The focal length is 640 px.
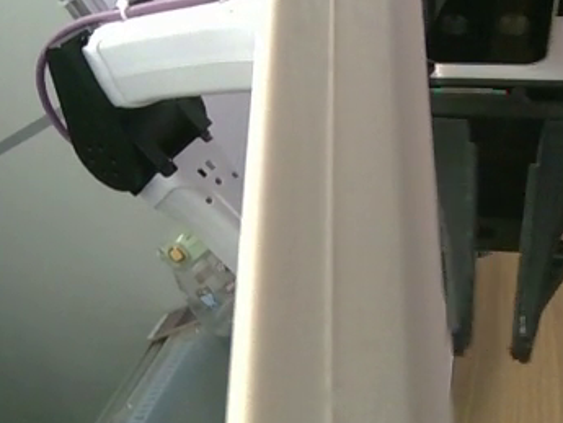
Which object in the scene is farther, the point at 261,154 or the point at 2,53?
the point at 2,53

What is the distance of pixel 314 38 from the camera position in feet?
0.228

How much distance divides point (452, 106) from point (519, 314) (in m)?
0.079

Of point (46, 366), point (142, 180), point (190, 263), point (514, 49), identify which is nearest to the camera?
point (514, 49)

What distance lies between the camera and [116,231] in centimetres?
106.8

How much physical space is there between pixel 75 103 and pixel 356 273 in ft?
1.499

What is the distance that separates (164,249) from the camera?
931 mm

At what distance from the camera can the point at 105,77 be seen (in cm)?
45.7

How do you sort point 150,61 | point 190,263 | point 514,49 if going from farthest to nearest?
point 190,263 → point 150,61 → point 514,49

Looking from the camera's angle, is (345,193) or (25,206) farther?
(25,206)

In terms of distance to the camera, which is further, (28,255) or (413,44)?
(28,255)

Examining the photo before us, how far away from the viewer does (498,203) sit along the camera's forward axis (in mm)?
239

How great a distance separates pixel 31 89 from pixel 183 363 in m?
0.449

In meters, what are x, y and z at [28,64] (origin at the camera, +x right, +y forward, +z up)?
(-0.347, 0.932, 0.203)

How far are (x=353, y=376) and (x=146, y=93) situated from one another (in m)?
0.425

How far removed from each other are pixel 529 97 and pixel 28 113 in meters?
0.891

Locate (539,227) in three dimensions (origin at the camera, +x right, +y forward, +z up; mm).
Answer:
(79, 189, -5)

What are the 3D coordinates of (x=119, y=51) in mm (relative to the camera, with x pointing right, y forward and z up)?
(-105, 438, 105)

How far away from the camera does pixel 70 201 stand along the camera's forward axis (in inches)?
41.86

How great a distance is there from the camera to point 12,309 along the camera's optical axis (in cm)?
125.6

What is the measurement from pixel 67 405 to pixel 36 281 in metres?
0.332

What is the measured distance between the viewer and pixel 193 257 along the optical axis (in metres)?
0.924

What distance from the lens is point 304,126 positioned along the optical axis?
6.4 centimetres
